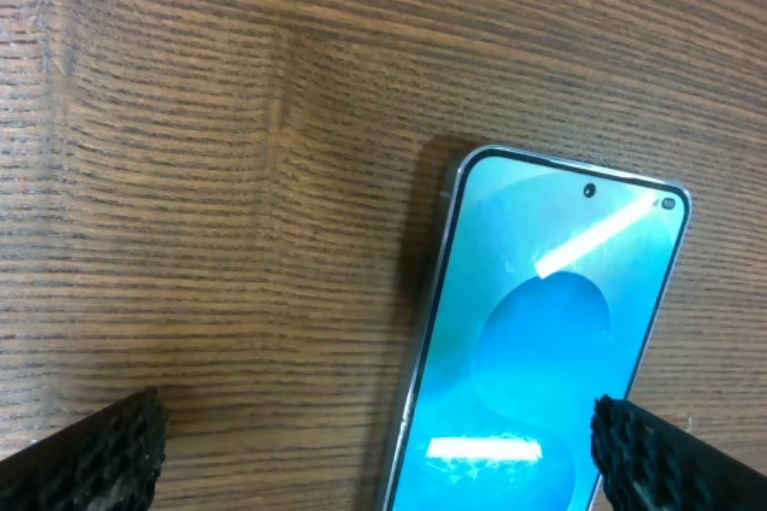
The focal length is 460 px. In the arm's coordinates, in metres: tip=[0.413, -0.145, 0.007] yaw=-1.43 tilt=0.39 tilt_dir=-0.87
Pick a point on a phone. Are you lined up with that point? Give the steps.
Phone: pixel (564, 229)
Where the gripper would land: (358, 377)
Gap right in the image ≈ 0.050 m
Gap up in the image ≈ 0.036 m
Image right, in the arm's axes = (cos(yaw), sin(yaw)) = (cos(-1.43), sin(-1.43)) = (0.140, -0.990)
Image up, in the arm's axes = (-sin(yaw), cos(yaw)) = (0.990, 0.140)
Move = gap right × image right + gap up × image up = 0.050 × (0.140, -0.990) + 0.036 × (0.990, 0.140) = (0.043, -0.044) m
Target = tip + move = (0.413, -0.145) + (0.043, -0.044) = (0.456, -0.189) m
Length of the move = √(0.043² + (-0.044)²) = 0.062 m
Lined up (within 0.02 m)? 0.062 ≥ 0.02, so no
